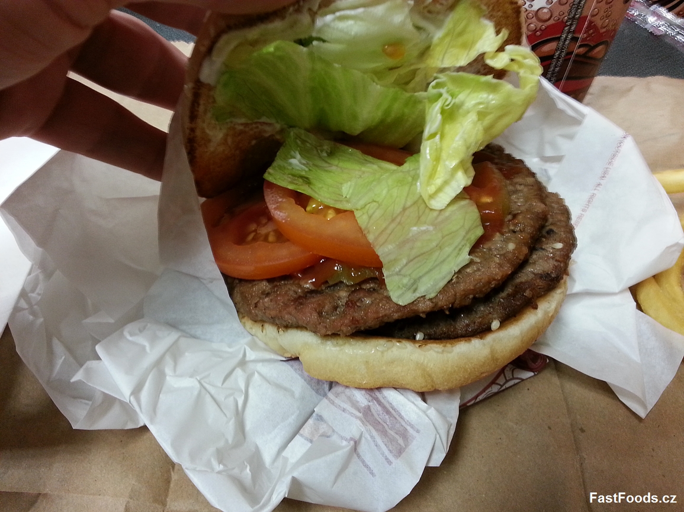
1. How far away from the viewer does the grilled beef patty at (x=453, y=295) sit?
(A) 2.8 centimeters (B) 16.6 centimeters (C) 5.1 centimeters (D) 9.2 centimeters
(B) 16.6 centimeters
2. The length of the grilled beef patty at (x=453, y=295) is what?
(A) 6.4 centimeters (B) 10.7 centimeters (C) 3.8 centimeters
(B) 10.7 centimeters
